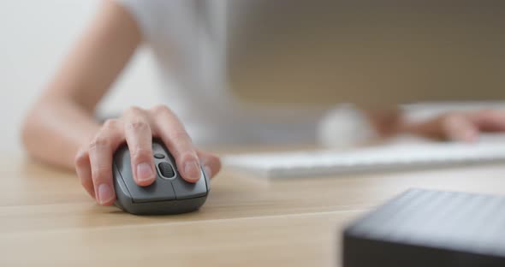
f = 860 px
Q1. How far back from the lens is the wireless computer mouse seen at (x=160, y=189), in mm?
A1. 557 mm.

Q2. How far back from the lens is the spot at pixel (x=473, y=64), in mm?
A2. 734 mm.

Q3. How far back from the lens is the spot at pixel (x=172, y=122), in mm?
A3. 623 mm.

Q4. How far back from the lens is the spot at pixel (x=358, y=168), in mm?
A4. 758 mm.

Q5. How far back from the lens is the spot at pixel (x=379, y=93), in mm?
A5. 724 mm.

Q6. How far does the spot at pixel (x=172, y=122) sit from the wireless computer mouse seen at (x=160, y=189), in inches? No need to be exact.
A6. 3 in.

